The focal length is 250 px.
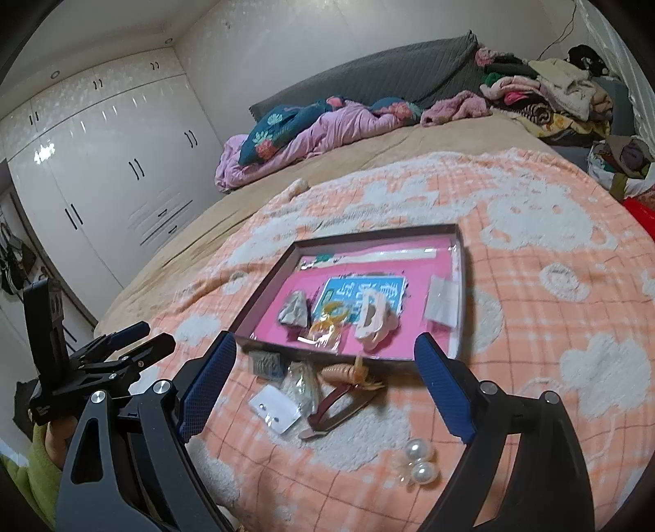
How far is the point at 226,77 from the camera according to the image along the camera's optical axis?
202.0 cm

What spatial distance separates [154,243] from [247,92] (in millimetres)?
1826

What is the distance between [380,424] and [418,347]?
0.145 m

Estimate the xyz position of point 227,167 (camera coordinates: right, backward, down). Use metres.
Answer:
(-0.709, -1.626, -0.737)

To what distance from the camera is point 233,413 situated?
27.0cm

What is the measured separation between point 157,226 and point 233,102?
1.589 meters

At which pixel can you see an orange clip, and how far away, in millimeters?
[348, 373], 223 millimeters

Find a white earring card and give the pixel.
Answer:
(274, 409)

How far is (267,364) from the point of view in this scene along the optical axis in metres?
0.289

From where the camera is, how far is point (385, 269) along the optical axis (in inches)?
14.62

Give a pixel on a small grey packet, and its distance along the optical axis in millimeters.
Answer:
(266,364), 288 millimeters

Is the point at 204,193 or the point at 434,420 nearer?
the point at 434,420

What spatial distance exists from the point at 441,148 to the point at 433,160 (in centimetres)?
17.0

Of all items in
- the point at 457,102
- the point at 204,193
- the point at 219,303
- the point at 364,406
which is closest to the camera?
the point at 364,406

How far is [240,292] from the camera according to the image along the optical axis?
48.9cm

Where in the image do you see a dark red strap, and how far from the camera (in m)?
(323,408), 0.220 m

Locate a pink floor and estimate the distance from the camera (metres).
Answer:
(417,276), 0.334 metres

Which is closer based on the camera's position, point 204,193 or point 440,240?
point 440,240

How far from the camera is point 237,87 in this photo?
208.7cm

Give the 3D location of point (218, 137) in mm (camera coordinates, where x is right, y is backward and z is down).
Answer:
(-1325, -2608, -1627)

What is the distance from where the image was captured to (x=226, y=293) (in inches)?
20.18

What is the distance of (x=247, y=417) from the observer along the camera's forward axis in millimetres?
260
